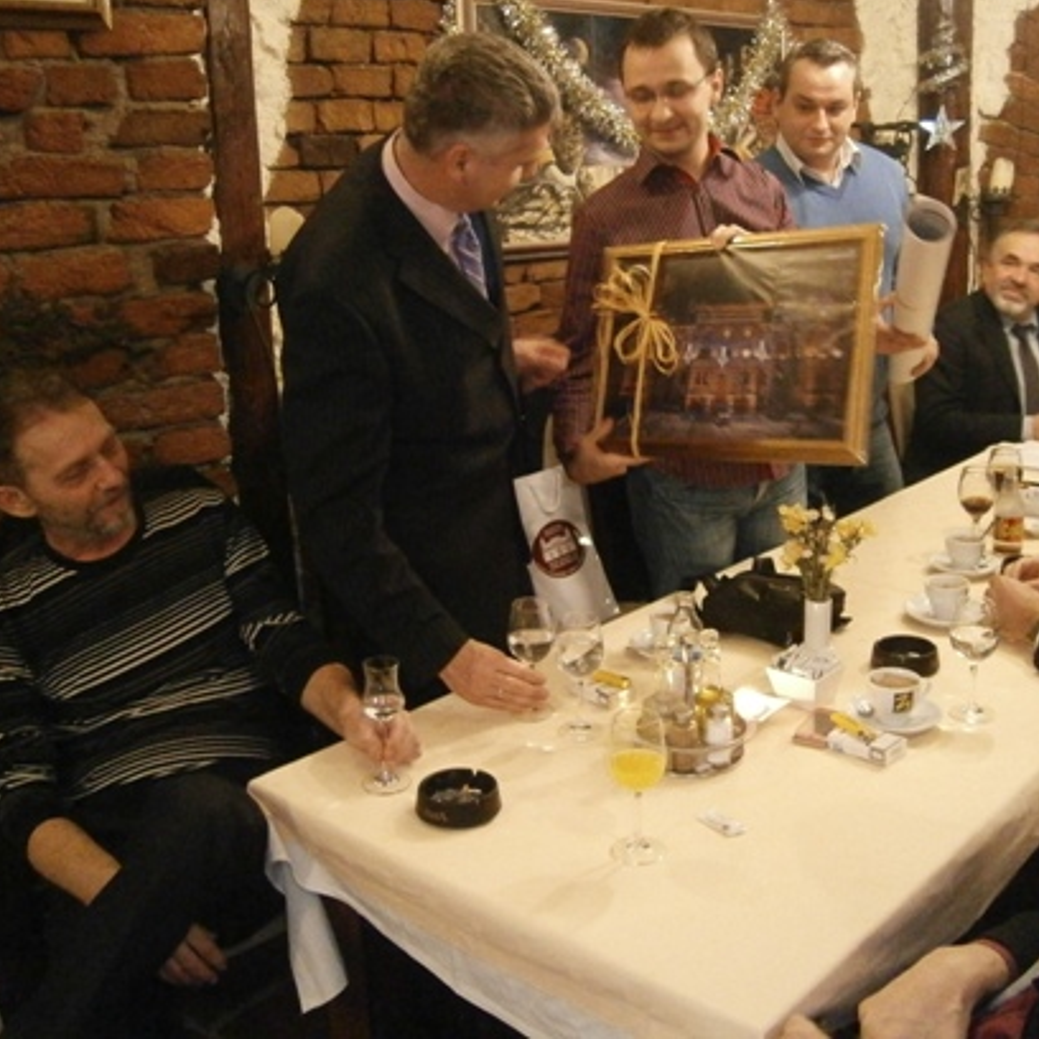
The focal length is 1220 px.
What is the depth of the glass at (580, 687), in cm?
167.8
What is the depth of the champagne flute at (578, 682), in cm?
167.8
